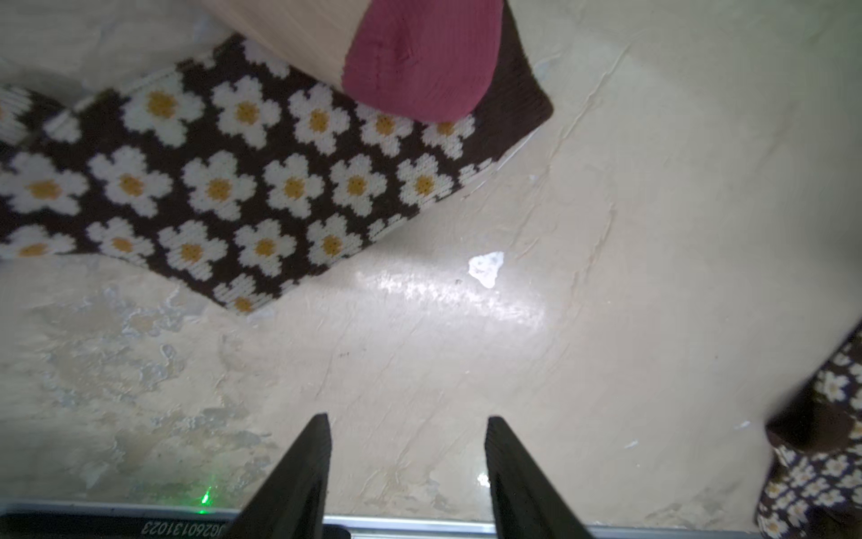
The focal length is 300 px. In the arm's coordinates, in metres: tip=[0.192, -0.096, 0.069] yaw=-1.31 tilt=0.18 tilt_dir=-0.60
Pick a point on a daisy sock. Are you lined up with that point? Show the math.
Daisy sock: pixel (233, 186)
Where the gripper would land: (402, 332)
Gap right in the image ~ -0.056 m
Gap up in the image ~ 0.068 m
Image right, in the arm's axes = (cos(yaw), sin(yaw)) = (cos(-1.31), sin(-1.31)) = (0.258, -0.966)
Image up, in the arm's axes = (-sin(yaw), cos(yaw)) = (0.966, 0.258)
Move = gap right * image right + gap up * image up = -0.056 * (0.258, -0.966) + 0.068 * (0.966, 0.258) = (0.051, 0.072) m
Goal = tip + move = (0.192, -0.096) + (0.051, 0.072) = (0.243, -0.024) m
Length of the move = sqrt(0.051**2 + 0.072**2) = 0.088 m
Lined up (within 0.02 m)? 0.088 >= 0.02, so no
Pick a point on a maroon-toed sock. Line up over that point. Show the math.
Maroon-toed sock: pixel (419, 61)
Where the gripper would land: (402, 332)
Gap right in the image ~ 0.004 m
Gap up in the image ~ 0.101 m
Image right, in the arm's axes = (cos(yaw), sin(yaw)) = (cos(-1.31), sin(-1.31)) = (0.258, -0.966)
Image up, in the arm's axes = (-sin(yaw), cos(yaw)) = (0.966, 0.258)
Move = gap right * image right + gap up * image up = 0.004 * (0.258, -0.966) + 0.101 * (0.966, 0.258) = (0.099, 0.022) m
Goal = tip + move = (0.192, -0.096) + (0.099, 0.022) = (0.291, -0.074) m
Length of the move = sqrt(0.099**2 + 0.022**2) = 0.101 m
Lined up to begin with (within 0.02 m)? 0.101 >= 0.02, so no
